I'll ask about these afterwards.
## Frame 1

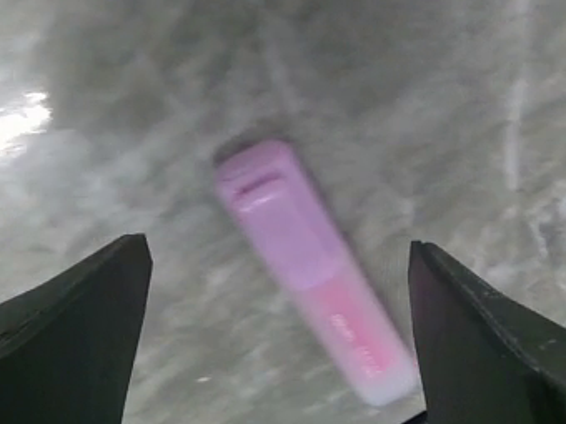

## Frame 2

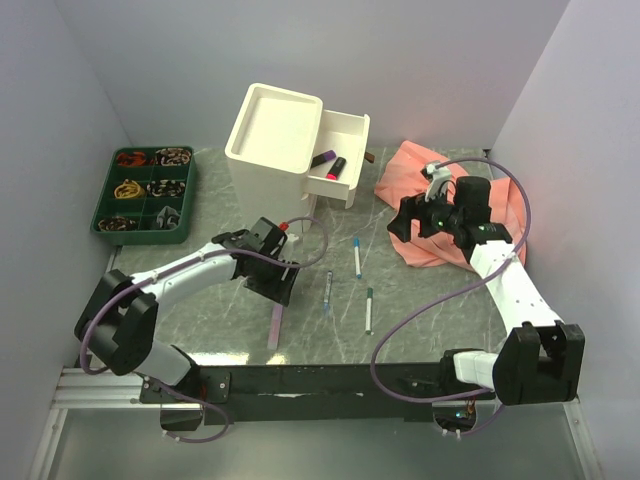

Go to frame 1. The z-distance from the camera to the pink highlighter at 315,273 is 19.5 centimeters.
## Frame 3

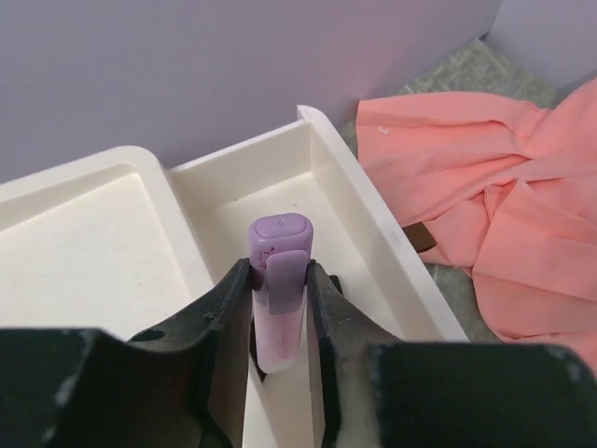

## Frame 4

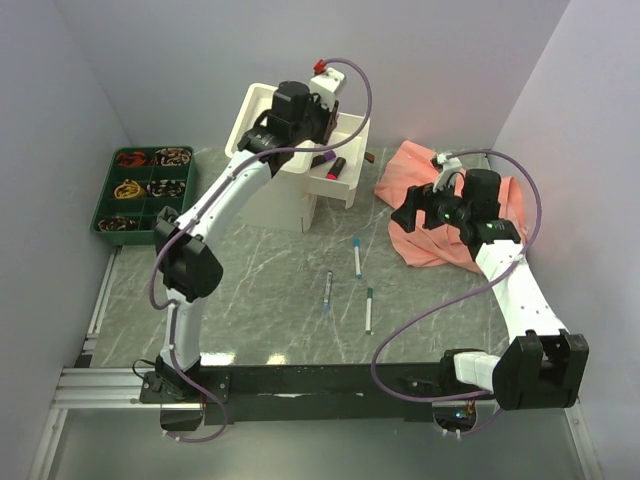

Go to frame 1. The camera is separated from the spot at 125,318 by 13.1 centimeters.
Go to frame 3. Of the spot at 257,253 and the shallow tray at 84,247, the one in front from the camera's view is the spot at 257,253.
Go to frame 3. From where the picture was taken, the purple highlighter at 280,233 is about 13.1 centimeters away.
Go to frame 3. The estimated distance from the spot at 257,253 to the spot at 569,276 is 40.1 centimeters.
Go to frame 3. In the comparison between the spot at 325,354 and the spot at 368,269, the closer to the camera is the spot at 325,354.
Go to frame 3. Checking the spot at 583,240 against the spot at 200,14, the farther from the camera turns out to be the spot at 583,240.
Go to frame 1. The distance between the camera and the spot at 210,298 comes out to 21.4 centimeters.
